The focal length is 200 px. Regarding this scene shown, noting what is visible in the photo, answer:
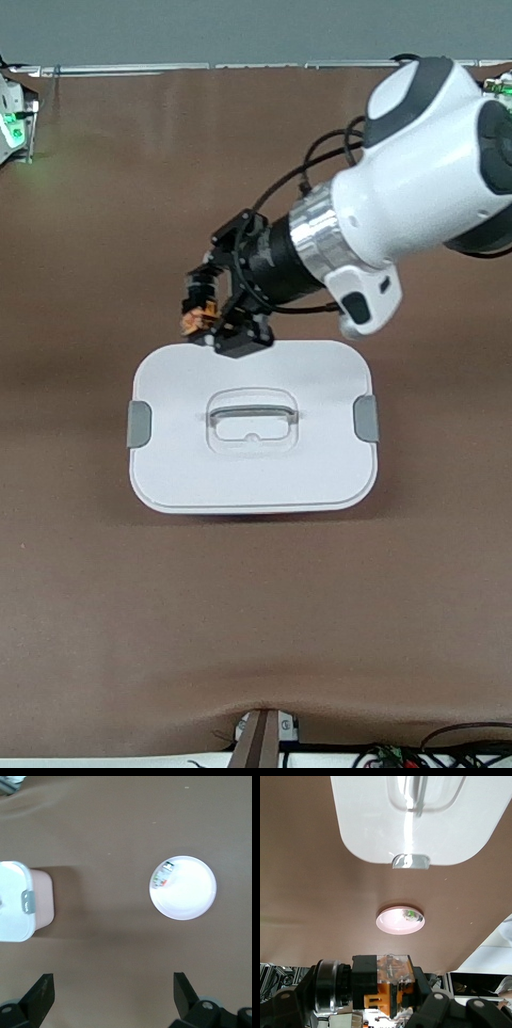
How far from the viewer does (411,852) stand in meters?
0.342

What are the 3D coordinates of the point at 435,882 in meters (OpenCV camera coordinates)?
(0.150, -0.060, 0.622)

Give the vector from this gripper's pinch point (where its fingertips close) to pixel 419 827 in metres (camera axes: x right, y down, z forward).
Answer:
(0.065, -0.176, 0.143)

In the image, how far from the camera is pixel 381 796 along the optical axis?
27.0 cm

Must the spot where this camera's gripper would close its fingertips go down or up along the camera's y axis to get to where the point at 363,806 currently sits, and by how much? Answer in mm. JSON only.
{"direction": "up", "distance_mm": 197}

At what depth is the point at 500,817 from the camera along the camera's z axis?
0.970 feet

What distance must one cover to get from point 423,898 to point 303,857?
0.387 meters

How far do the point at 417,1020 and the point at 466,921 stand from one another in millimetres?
773

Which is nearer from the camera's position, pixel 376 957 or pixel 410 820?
pixel 376 957

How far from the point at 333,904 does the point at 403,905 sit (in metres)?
0.247

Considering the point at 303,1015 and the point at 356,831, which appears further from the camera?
the point at 356,831

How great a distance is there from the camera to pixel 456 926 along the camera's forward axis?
2.719 feet

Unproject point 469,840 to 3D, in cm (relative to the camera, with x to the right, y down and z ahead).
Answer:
(13.2, -9.7, 32.5)

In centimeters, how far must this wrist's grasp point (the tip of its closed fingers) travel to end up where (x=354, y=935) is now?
75.4

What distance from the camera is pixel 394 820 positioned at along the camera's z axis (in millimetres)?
298

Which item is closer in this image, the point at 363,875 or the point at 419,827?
the point at 419,827

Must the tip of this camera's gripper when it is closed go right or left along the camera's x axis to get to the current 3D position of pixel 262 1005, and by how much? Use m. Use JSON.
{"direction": "left", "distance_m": 0.053}

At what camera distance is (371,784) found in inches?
10.16

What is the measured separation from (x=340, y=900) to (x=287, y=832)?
0.917 feet

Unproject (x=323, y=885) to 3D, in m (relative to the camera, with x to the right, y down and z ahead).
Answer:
(-0.195, -0.054, 0.632)

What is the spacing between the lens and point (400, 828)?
12.12 inches

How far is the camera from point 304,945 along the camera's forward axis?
3.246ft

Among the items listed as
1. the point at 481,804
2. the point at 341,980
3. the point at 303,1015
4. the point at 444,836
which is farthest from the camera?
the point at 444,836

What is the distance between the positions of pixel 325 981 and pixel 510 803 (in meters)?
0.495

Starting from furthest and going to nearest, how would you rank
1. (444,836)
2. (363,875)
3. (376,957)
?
1. (363,875)
2. (444,836)
3. (376,957)

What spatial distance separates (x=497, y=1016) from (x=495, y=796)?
27.6cm

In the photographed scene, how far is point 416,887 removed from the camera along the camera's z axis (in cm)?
64.1
